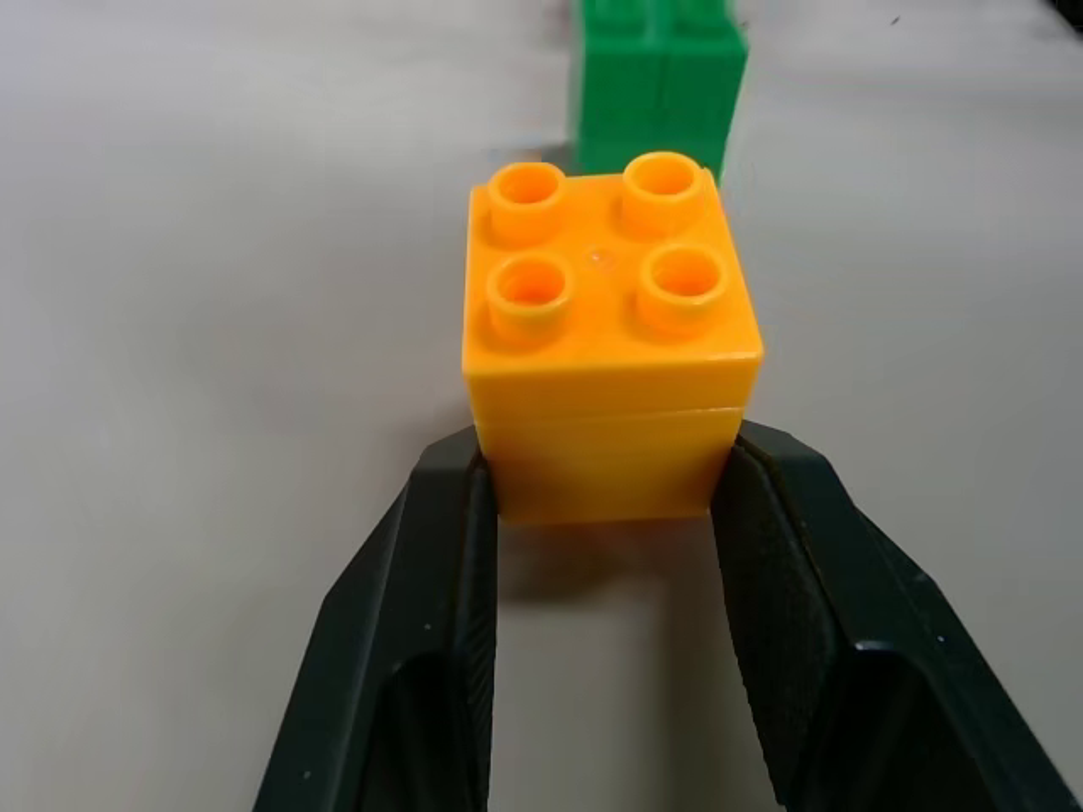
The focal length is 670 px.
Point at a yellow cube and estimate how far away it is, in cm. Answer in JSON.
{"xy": [610, 339], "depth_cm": 7.6}
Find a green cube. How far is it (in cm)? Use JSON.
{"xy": [659, 76], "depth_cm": 12.7}
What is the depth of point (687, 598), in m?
0.090
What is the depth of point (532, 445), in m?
0.085
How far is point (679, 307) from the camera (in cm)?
7.2
